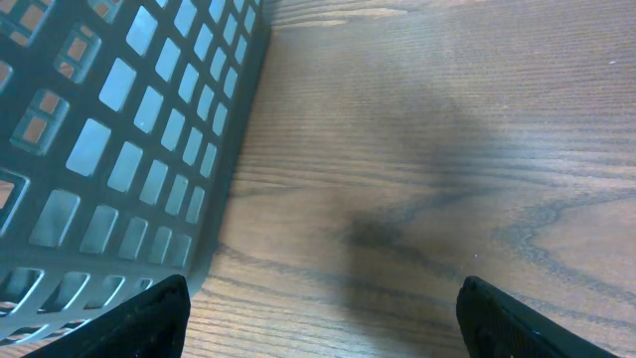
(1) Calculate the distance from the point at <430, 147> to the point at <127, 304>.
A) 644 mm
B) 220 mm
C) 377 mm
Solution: B
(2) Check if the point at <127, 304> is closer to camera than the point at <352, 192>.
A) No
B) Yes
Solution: B
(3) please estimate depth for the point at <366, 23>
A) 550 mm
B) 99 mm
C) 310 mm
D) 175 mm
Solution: C
